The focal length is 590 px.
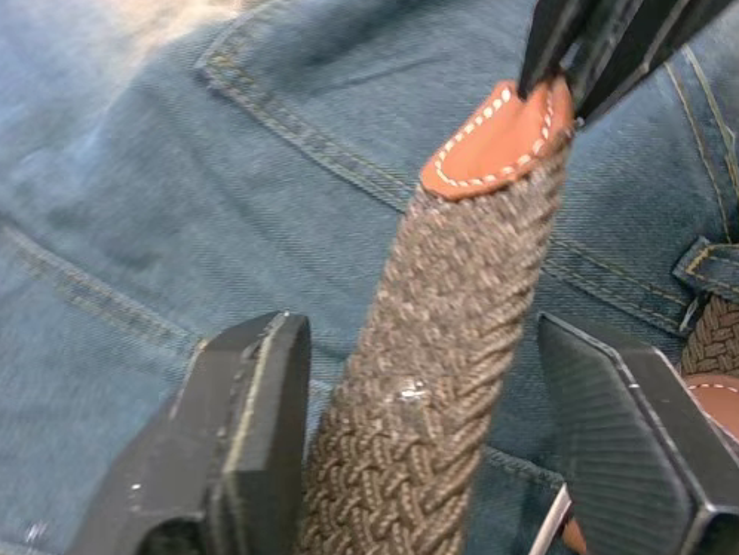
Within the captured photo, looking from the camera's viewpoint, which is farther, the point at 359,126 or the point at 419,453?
the point at 359,126

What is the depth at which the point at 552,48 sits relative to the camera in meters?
0.097

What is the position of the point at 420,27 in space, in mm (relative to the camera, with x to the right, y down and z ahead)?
(17, -80, 190)

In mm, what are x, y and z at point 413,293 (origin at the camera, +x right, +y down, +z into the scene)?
(7, 2, 91)

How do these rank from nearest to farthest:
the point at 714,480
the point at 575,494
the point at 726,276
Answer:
the point at 714,480, the point at 575,494, the point at 726,276

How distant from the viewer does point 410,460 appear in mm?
73

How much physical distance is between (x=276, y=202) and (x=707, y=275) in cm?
12.2

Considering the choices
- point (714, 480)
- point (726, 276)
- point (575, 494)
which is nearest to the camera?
point (714, 480)

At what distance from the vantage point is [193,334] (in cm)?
16.7

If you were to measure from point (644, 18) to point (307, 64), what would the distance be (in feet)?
0.390

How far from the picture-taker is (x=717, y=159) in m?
0.164

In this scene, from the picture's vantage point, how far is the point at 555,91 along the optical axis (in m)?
0.100

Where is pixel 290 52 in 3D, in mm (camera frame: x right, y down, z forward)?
(-24, -70, 185)

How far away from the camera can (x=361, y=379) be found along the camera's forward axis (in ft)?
0.283

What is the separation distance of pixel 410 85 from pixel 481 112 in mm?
84

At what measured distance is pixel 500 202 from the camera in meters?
0.095

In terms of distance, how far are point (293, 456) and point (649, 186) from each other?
0.442 feet

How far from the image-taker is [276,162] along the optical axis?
17.9cm

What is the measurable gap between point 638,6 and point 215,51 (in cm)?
13.2

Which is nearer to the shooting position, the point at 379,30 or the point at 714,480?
the point at 714,480

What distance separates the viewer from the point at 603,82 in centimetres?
9.4

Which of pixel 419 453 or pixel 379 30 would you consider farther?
pixel 379 30

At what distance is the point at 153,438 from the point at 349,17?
159 mm
